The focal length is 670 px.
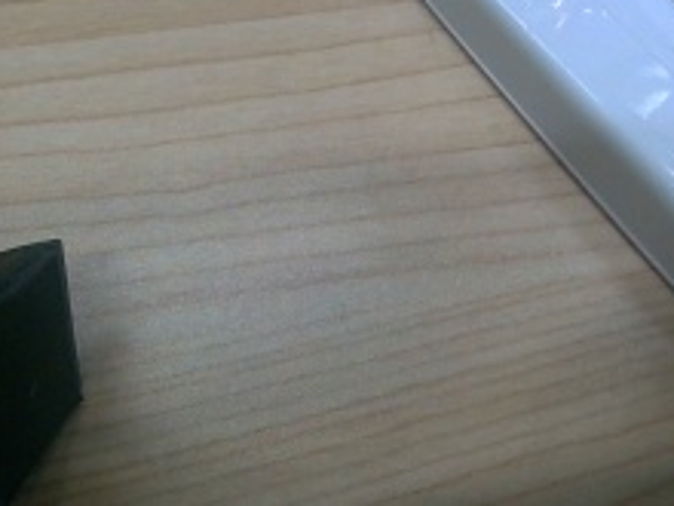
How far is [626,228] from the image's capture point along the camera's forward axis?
11.2 centimetres

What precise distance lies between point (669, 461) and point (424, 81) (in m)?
0.07

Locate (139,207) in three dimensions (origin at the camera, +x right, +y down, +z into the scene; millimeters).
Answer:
(-34, -8, 113)

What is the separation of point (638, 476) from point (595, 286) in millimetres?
29

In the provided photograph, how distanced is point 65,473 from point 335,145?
0.222 ft

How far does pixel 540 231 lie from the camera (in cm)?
11.1

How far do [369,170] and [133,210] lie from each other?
0.04m

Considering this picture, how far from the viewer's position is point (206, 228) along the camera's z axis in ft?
0.36

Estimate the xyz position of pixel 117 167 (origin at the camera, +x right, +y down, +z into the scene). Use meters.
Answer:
(-0.038, -0.015, 0.116)

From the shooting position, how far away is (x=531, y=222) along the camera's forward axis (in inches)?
4.41

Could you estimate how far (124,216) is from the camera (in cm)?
11.2

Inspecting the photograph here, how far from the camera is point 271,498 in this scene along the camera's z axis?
9.5cm

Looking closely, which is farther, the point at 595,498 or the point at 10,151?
the point at 10,151

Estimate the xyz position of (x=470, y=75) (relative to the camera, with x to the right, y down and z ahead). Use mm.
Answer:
(25, -33, 124)

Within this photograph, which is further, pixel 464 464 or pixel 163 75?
pixel 163 75

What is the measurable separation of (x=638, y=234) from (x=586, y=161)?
0.01 metres

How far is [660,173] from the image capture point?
107mm

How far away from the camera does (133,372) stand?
102 mm

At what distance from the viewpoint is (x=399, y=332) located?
4.12 inches

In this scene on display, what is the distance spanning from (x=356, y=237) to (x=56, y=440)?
55 mm
